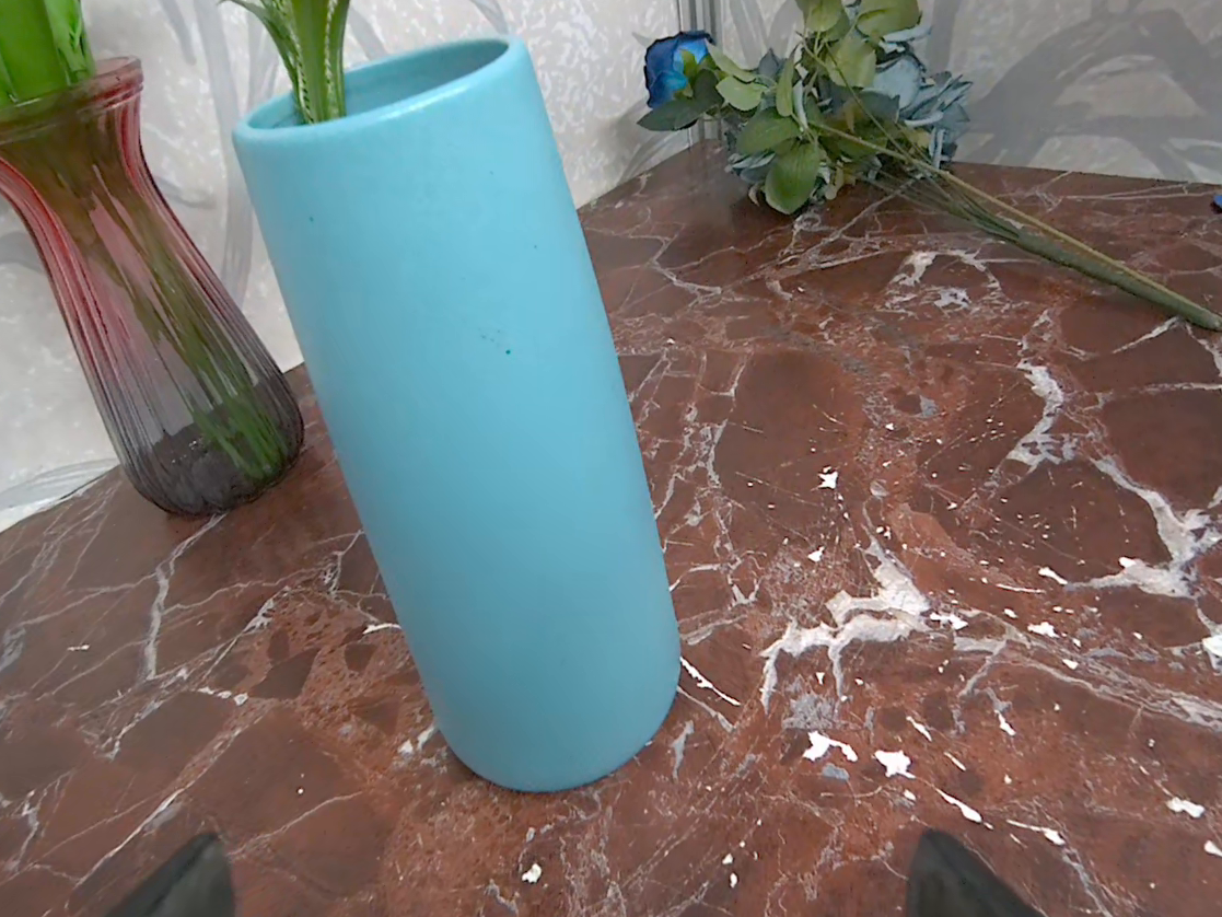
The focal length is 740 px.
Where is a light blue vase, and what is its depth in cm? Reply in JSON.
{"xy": [415, 200], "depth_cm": 15.8}
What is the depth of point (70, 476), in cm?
52.9
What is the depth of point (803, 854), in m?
0.236
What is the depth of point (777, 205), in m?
0.604
